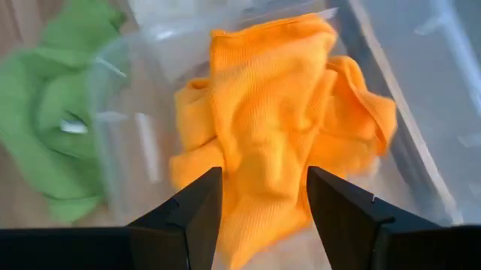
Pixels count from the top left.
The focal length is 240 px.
Determine whether the green microfiber towel at (43, 91) is positioned to the right of the gripper in the frame. Reply YES or NO.
Answer:
NO
displacement to the orange towel at (282, 115), fingertip origin, gripper axes
Use a full sentence.
Answer:
To touch the orange towel at (282, 115), the robot must shift its gripper 1.8 cm to the right, 0.6 cm up and 8.2 cm forward.
In the wrist image, what vertical offset does the green microfiber towel at (43, 91) have from the end effector's pointing axis? Use a full sentence.
Answer:
In the gripper's frame, the green microfiber towel at (43, 91) sits relative to its pointing line, up or down, at 0.6 cm up.
